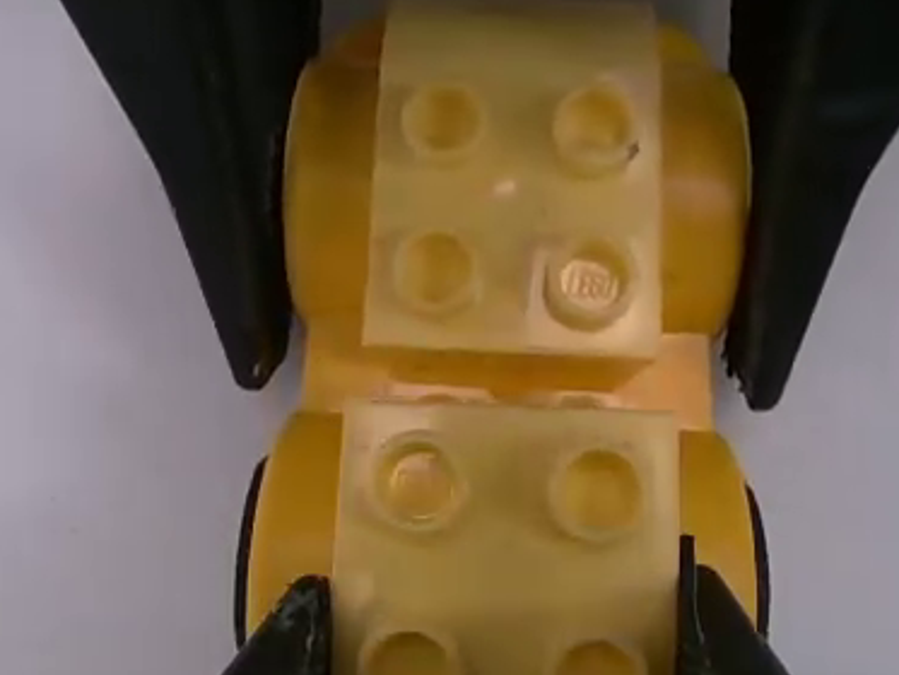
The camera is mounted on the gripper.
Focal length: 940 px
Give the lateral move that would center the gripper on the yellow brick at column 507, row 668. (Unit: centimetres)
right 0.3 cm
